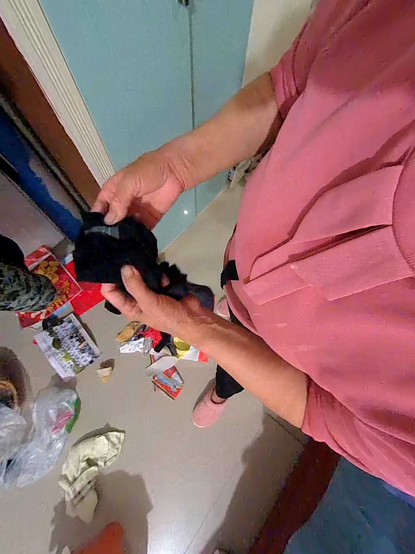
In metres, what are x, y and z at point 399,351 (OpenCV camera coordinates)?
(0.124, 0.048, 0.138)

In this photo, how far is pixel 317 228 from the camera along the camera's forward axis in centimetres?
16.7

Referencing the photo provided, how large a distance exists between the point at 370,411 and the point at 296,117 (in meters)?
0.246

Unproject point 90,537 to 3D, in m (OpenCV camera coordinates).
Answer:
(-0.486, 1.082, 0.891)

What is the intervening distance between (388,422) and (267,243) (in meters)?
0.169

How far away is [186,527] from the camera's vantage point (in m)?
0.938

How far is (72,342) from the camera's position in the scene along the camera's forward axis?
115.7 cm

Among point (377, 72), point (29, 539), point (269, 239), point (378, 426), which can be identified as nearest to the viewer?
point (377, 72)

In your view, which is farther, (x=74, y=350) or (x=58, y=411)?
(x=74, y=350)

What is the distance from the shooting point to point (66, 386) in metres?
1.075

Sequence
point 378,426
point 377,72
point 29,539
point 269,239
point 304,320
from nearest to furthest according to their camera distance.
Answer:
point 377,72, point 378,426, point 304,320, point 269,239, point 29,539

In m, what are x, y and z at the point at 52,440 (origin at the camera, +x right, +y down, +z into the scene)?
(-0.708, 0.749, 0.982)

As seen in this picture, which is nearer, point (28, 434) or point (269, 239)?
point (269, 239)

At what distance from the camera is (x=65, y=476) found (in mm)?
943

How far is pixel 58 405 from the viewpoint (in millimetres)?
1030

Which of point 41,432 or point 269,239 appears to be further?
point 41,432

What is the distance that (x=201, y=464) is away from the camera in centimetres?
109.5

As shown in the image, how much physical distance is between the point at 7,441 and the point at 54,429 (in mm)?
187

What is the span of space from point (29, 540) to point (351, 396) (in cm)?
149.5

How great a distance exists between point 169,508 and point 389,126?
4.755ft

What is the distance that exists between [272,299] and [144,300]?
0.146m

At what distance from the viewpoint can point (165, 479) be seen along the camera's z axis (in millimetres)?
1030

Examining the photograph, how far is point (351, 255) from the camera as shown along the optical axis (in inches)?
5.68
